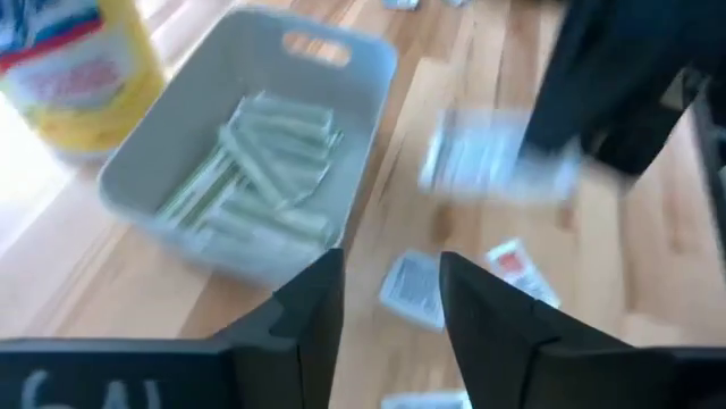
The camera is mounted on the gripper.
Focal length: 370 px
Prompt: How far would my fingertips travel in a straight line to get to the white packet located at (410, 295)?
Response: 6.7 inches

